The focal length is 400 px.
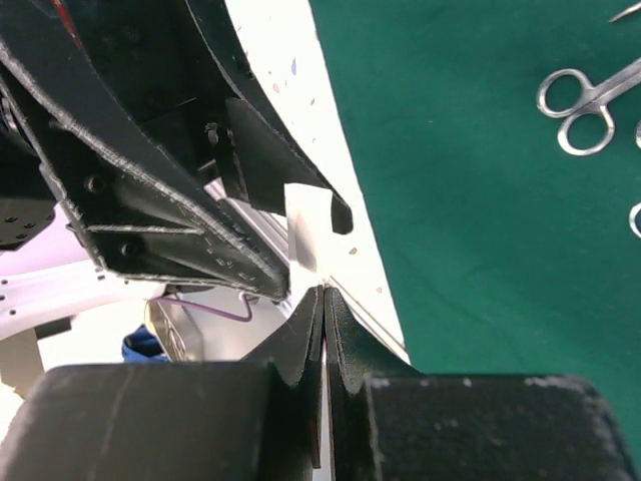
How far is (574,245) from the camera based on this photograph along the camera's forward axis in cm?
25.3

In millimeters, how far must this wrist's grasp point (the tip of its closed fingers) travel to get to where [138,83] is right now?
110

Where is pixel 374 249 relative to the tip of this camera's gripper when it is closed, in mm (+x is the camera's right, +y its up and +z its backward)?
(48, 16, -253)

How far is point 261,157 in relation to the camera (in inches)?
6.67

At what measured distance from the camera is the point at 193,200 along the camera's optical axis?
0.13 meters

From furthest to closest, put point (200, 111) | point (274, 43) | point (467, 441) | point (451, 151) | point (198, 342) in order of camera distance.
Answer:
1. point (198, 342)
2. point (274, 43)
3. point (451, 151)
4. point (200, 111)
5. point (467, 441)

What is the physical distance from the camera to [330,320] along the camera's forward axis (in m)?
0.11

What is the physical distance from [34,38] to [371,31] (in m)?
0.29

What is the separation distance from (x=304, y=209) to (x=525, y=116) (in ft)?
0.66

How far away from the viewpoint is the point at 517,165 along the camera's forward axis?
0.885 feet

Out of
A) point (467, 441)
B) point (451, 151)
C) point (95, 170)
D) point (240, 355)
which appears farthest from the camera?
point (240, 355)

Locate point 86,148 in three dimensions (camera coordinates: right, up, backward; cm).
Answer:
(-8.6, 3.5, -13.8)

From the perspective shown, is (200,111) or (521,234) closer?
(200,111)

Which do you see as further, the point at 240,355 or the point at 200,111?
the point at 240,355

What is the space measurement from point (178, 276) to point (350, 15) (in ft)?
1.01

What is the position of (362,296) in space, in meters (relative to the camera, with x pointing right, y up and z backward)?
(0.037, -0.054, -0.435)

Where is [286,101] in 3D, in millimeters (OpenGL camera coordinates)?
(-49, 170, -462)

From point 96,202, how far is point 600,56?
267 mm

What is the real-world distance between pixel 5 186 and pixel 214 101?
0.442ft

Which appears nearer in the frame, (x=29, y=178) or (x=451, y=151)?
(x=29, y=178)

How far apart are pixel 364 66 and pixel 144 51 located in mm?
243

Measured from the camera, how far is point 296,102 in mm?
446

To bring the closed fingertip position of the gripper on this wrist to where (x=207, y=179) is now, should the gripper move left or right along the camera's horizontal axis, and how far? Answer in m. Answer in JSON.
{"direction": "left", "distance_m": 0.060}

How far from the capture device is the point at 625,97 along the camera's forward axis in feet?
0.71

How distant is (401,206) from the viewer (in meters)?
0.36

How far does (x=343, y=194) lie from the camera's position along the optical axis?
42.0 centimetres

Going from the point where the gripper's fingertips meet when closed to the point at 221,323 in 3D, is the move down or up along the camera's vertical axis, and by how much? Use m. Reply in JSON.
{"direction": "down", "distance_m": 0.136}
